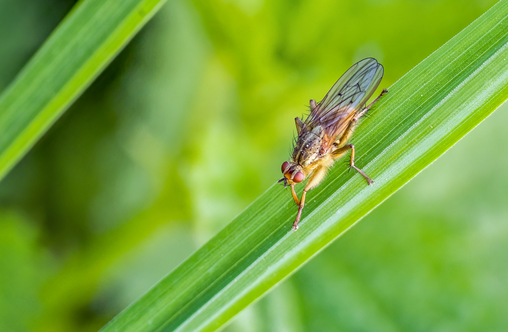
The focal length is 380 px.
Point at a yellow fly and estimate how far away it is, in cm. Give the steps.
Pixel: (331, 128)
Opposite edges: (292, 229), (373, 59)
Apparent span = √((373 − 292)² + (229 − 59)²) = 188 px
Physical span ≈ 1.3 cm
Distance from the camera = focal length × physical span ÷ apparent span = 380 × 1.3 ÷ 188 = 2.6 cm
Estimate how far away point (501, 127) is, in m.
0.026
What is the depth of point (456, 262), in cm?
2.5
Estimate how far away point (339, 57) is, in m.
0.028
